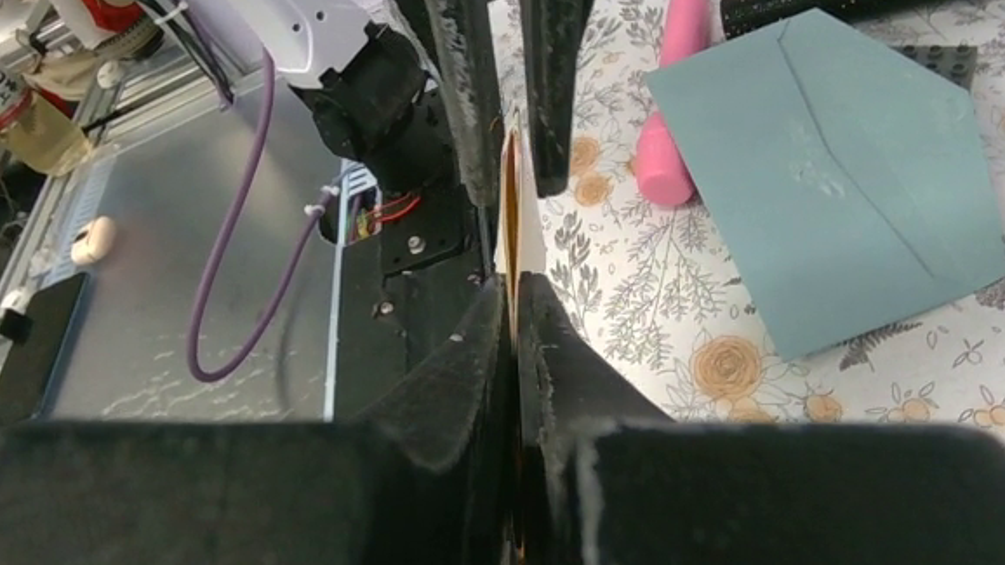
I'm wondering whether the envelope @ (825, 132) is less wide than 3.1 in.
no
